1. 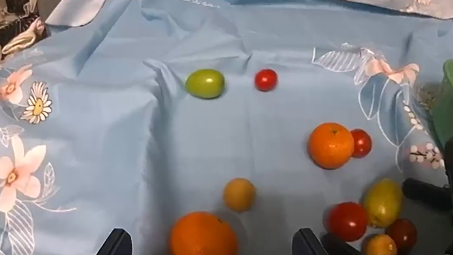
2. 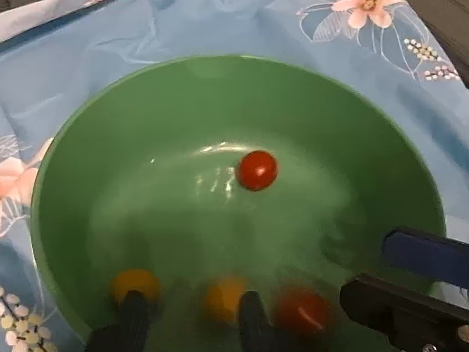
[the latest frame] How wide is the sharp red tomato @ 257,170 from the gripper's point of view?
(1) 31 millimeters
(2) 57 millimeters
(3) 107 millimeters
1
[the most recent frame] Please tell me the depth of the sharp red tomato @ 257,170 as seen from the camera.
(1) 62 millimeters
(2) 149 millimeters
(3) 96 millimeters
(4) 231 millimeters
4
